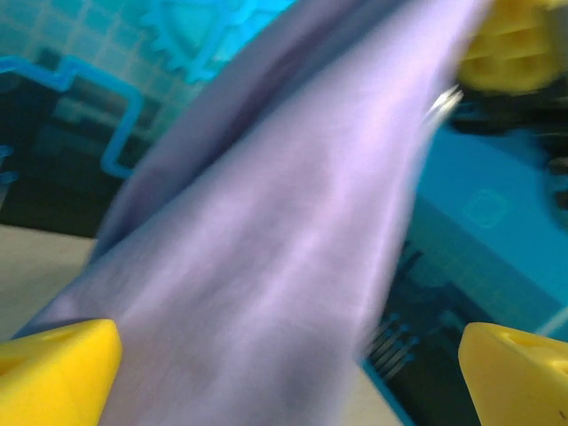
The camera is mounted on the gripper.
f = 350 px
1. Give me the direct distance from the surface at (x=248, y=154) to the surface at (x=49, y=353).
6.6 centimetres
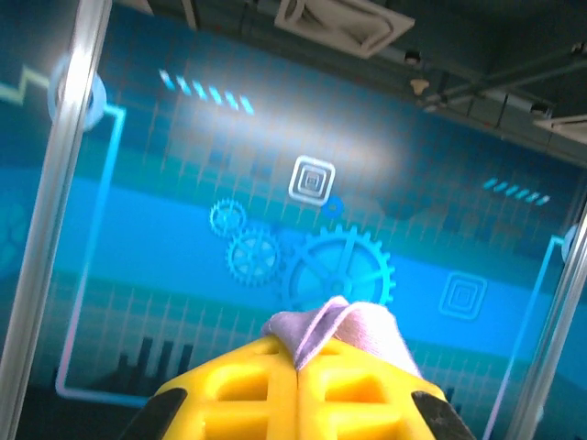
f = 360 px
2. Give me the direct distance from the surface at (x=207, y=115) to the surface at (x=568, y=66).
342.2 centimetres
